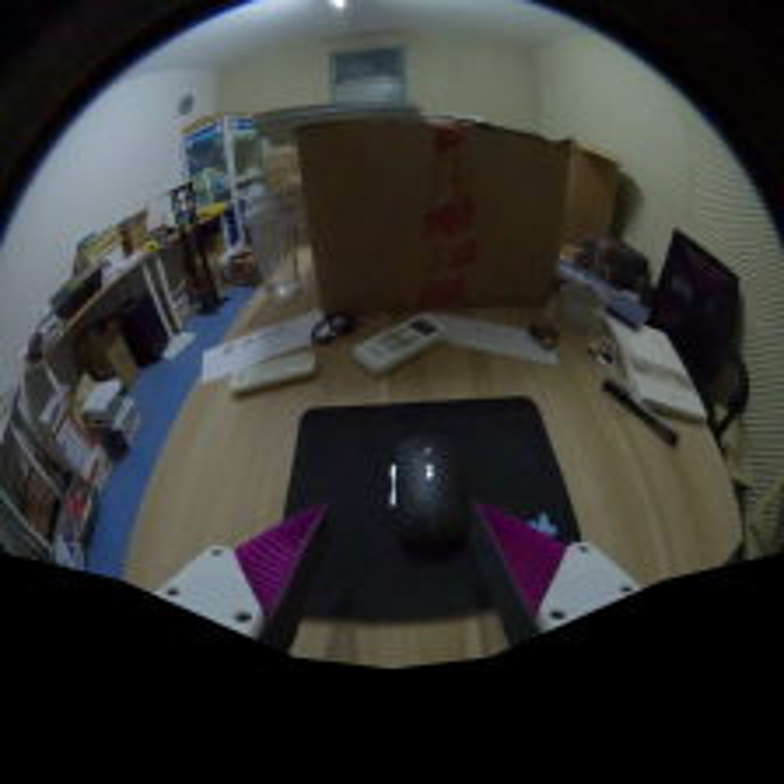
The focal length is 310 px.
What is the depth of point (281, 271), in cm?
50.1
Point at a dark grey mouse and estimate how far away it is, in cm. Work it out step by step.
Pixel: (432, 481)
Edge pixels: (397, 495), (467, 495)
Apparent span = 467 - 397 = 70 px
Actual span ≈ 5.2 cm
Depth = focal length × actual span / apparent span = 310 × 5.2 / 70 = 23.0 cm
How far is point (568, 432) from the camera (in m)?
0.301
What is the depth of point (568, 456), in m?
0.277
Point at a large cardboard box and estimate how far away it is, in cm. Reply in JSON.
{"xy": [400, 215], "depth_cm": 36.7}
